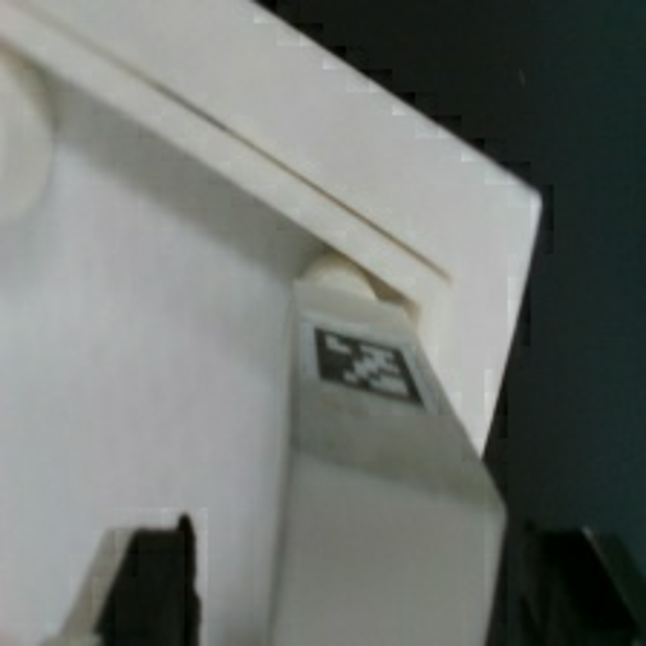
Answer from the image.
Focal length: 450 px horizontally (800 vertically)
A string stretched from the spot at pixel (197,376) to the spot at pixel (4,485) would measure 7 cm.
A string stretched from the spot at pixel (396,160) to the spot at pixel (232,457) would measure 8 cm.
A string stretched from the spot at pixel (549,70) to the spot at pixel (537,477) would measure 8 cm.
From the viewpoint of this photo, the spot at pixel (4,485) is 16 cm away.
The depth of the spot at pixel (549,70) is 15 cm.
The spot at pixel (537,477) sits 17 cm from the camera.
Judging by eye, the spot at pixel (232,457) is 16 cm from the camera.
